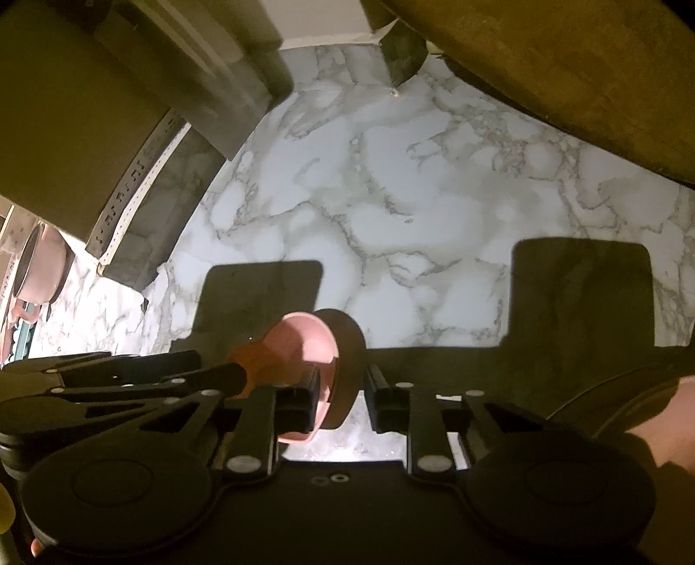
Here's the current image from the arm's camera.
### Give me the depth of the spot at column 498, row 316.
Approximately 0.161 meters.

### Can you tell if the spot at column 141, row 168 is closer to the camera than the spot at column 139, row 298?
Yes.

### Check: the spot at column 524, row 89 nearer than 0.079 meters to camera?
No.

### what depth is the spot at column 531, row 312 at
Approximately 0.154 meters.

